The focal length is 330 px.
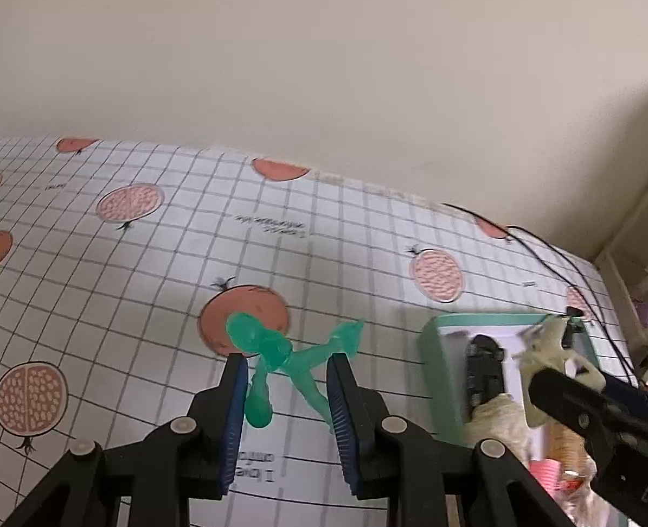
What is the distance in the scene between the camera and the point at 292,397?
0.21 metres

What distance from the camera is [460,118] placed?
39.5 centimetres

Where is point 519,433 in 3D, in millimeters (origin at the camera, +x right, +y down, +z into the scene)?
(138, 112, 177)

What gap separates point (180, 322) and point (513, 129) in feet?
1.56

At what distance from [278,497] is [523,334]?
10.97 inches

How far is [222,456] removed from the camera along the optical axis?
66 mm

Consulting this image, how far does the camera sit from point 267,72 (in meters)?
0.37

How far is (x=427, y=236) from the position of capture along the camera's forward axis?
361 millimetres

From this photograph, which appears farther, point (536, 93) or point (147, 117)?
point (147, 117)

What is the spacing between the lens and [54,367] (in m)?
0.17

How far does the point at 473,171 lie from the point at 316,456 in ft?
1.42

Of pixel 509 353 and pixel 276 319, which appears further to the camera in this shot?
pixel 509 353

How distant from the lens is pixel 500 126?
1.290ft

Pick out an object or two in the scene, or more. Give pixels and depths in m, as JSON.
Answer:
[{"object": "shallow mint-rimmed white tray", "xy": [430, 356], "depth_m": 0.244}, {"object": "black toy car", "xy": [483, 372], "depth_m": 0.230}]

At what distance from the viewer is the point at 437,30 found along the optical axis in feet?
1.02

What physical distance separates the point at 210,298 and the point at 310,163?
28.2 cm

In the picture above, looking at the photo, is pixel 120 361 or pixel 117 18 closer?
pixel 120 361

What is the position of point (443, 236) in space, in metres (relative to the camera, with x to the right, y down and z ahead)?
(0.139, -0.031, 0.368)
